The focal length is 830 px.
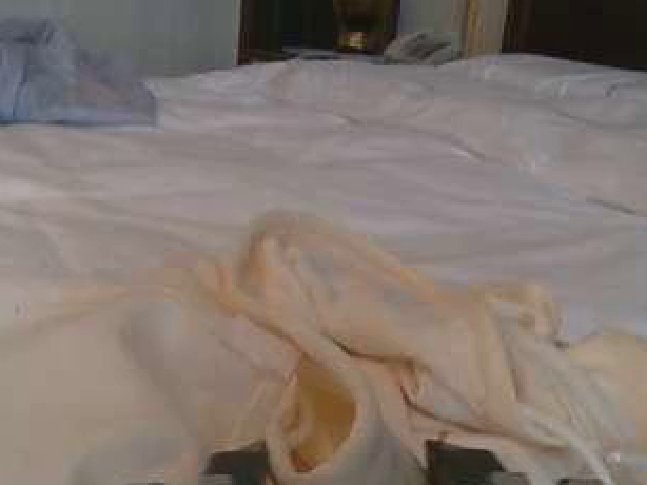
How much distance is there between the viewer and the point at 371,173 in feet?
2.964

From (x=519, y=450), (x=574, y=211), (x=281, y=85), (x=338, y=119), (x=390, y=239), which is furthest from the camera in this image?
(x=281, y=85)

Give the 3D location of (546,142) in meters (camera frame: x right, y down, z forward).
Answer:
(0.283, -0.126, 1.064)

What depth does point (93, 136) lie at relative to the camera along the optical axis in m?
0.949

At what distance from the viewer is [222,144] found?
1.046 m

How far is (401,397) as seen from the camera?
0.892 feet

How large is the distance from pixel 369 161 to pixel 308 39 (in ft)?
9.991

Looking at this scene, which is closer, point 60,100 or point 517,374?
point 517,374

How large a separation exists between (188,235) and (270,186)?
15.7cm

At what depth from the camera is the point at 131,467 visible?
0.215m

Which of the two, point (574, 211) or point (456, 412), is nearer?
point (456, 412)

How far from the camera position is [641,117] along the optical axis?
1.168m

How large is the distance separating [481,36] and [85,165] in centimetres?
200.4

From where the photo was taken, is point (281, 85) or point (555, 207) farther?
point (281, 85)

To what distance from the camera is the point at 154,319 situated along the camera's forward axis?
257mm

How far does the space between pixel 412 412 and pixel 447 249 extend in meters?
0.438

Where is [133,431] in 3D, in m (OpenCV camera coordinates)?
(-0.051, 0.051, 0.222)

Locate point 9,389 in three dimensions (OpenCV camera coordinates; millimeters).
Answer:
(-90, 42, 233)

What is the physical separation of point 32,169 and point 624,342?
2.019 ft

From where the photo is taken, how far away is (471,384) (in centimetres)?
26.6

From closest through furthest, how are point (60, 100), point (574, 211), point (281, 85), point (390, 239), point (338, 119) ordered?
point (390, 239) < point (574, 211) < point (60, 100) < point (338, 119) < point (281, 85)

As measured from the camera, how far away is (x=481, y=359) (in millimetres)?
271

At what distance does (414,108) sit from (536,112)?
0.606ft
